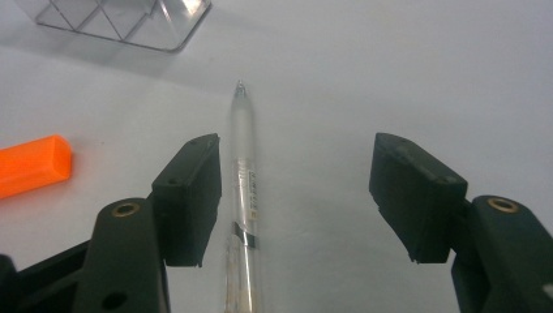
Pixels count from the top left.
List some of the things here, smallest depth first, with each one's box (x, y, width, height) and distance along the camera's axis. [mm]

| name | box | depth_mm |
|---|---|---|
| clear plastic pen | [226, 81, 36, 232] | 121 |
| orange plastic object | [0, 134, 72, 64] | 136 |

